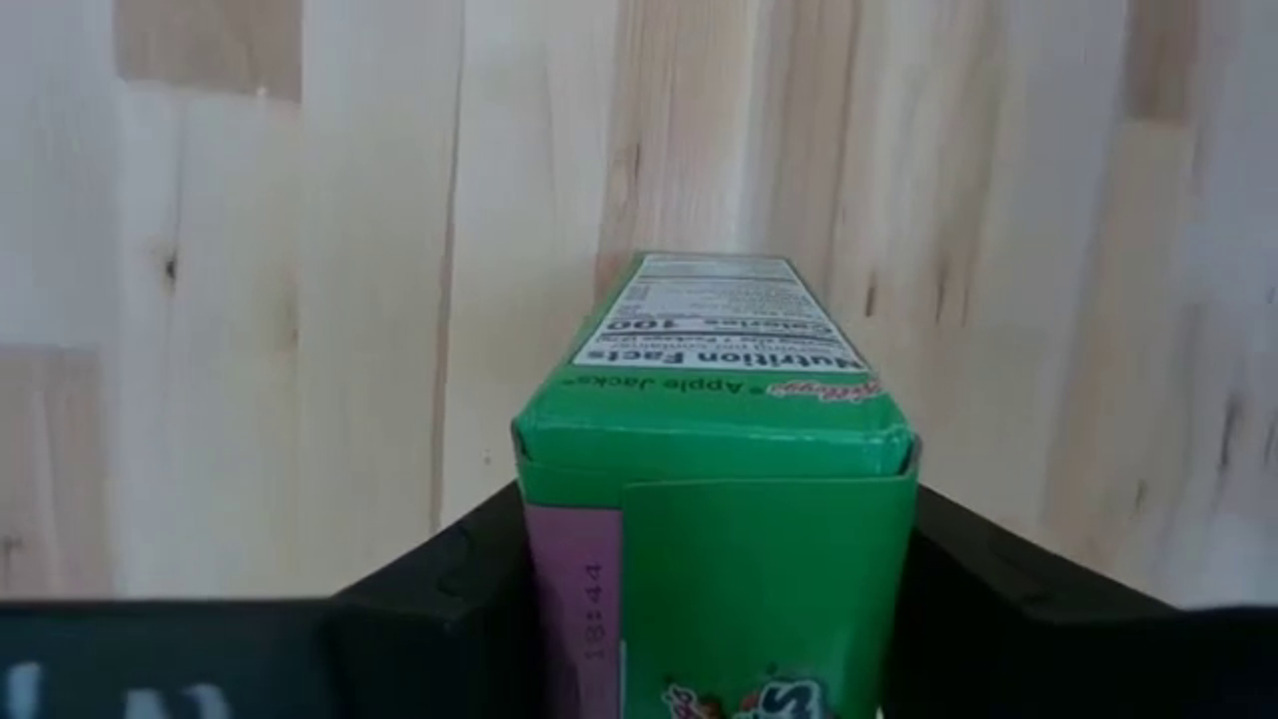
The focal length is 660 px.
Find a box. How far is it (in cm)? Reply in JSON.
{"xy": [715, 448], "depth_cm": 6.3}
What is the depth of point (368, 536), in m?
0.209
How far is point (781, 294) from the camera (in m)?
0.122
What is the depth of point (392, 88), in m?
0.194
